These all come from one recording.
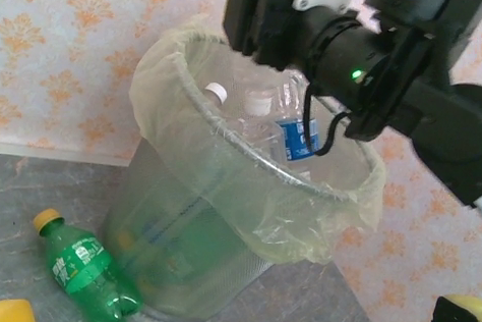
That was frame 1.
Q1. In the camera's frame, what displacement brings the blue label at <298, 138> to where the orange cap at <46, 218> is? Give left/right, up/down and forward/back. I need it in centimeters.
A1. 30.1 to the left, 9.6 down and 2.9 back

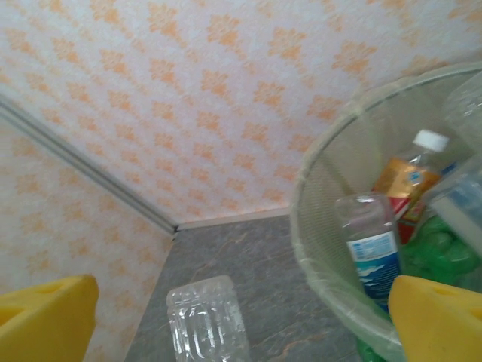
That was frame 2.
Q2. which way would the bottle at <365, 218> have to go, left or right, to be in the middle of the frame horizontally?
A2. left

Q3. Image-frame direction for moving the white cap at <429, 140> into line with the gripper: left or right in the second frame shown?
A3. left

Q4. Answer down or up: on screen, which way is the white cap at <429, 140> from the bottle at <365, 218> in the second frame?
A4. up

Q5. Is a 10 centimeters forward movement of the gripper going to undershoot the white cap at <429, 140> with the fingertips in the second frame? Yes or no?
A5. Yes

